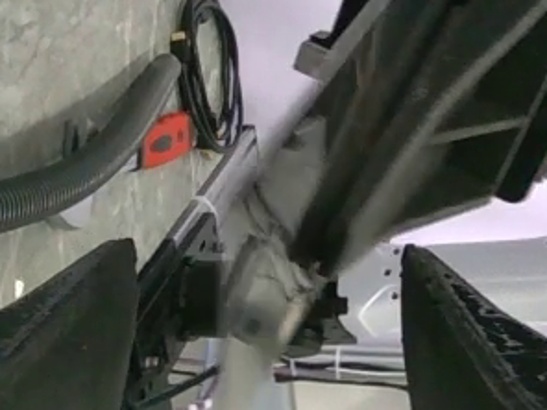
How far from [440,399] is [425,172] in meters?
0.10

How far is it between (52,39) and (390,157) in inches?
14.38

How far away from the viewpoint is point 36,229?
46.3 centimetres

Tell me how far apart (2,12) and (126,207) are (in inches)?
7.49

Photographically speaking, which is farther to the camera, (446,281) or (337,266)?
(337,266)

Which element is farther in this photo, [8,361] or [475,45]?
[475,45]

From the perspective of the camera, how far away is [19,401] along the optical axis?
0.289ft

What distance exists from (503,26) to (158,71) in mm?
444

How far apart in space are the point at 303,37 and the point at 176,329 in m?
0.36

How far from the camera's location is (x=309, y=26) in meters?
0.84

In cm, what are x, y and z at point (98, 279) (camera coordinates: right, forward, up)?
(-2.6, 12.2, -1.1)

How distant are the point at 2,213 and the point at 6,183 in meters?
0.02

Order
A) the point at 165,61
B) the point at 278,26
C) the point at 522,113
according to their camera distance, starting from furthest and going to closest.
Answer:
the point at 278,26 > the point at 165,61 > the point at 522,113

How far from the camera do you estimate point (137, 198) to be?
601 millimetres

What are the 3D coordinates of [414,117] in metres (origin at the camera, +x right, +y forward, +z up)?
(0.029, 0.164, 0.018)

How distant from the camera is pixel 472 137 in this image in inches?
8.21

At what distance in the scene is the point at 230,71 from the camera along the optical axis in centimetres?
76.2

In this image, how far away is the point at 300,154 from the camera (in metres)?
0.18

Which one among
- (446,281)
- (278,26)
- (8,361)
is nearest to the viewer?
(8,361)

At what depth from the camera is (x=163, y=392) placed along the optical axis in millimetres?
627

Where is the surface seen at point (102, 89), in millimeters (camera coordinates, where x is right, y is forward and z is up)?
(-115, 542, 79)

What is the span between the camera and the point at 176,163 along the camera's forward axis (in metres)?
0.67
